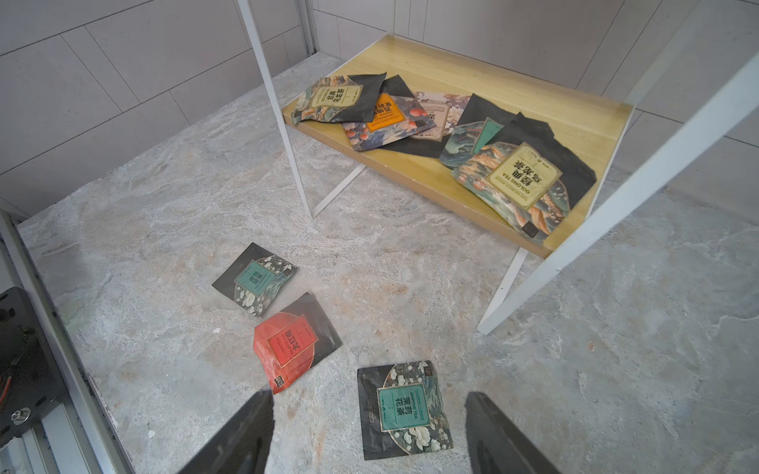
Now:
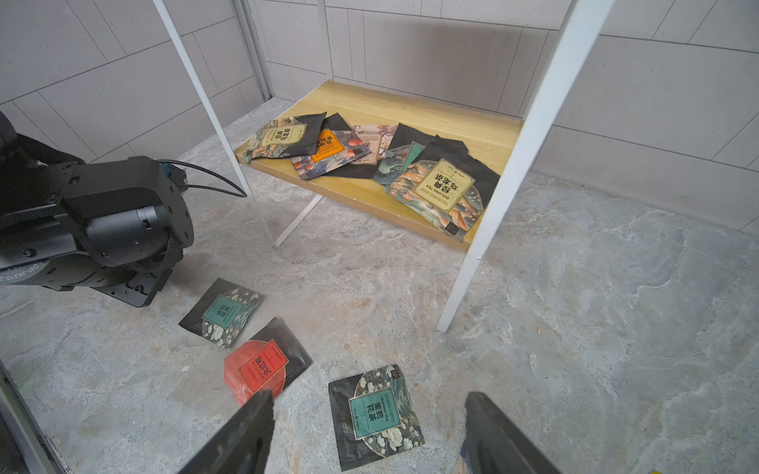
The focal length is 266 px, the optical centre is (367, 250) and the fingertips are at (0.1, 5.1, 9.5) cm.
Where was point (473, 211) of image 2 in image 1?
[558, 211]
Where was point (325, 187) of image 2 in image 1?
[381, 162]
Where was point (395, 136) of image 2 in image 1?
[467, 109]
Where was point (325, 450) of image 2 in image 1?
[350, 436]
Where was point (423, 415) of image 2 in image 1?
[454, 418]
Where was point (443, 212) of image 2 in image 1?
[521, 208]
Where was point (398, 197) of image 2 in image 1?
[467, 183]
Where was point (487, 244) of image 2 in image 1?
[575, 255]
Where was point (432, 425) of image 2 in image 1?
[462, 430]
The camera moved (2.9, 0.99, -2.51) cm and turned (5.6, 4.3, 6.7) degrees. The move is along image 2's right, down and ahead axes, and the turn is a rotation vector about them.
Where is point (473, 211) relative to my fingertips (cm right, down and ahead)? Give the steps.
Same point in image 1: (558, 211)
Lens distortion: small
Without the rotation = (558, 211) rotated by (-5.6, -4.3, -6.7) degrees = (523, 219)
Shift in x = 523 - 473 = 50 px
Pixels from centre = 523 - 367 = 156 px
Depth = (focal length · move right - pixels from centre · move ahead) / shift = (266 · 2.9 - 156 · (-2.51)) / 50 = (771.4 - (-391.56)) / 50 = 1162.96 / 50 = 23.3 cm
Right of the camera ≈ 9.2 cm
Down from the camera ≈ -3.2 cm
Offset = (right, down, depth) - fingertips = (9.2, -3.2, 23.3) - (0.1, 5.1, 9.5) = (9.1, -8.3, 13.8) cm
Between the fingers? no
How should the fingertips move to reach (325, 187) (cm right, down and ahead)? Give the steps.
Same point in image 1: (381, 162)
Lens distortion: small
Without the rotation = (381, 162) rotated by (-5.6, -4.3, -6.7) degrees = (352, 190)
Shift in x = 352 - 325 = 27 px
Pixels from centre = 352 - 367 = -15 px
Depth = (focal length · move right - pixels from centre · move ahead) / shift = (266 · 2.9 - (-15) · (-2.51)) / 27 = (771.4 - 37.65) / 27 = 733.75 / 27 = 27.2 cm
Right of the camera ≈ -4.3 cm
Down from the camera ≈ -6.0 cm
Offset = (right, down, depth) - fingertips = (-4.3, -6.0, 27.2) - (0.1, 5.1, 9.5) = (-4.4, -11.1, 17.7) cm
Between the fingers? no
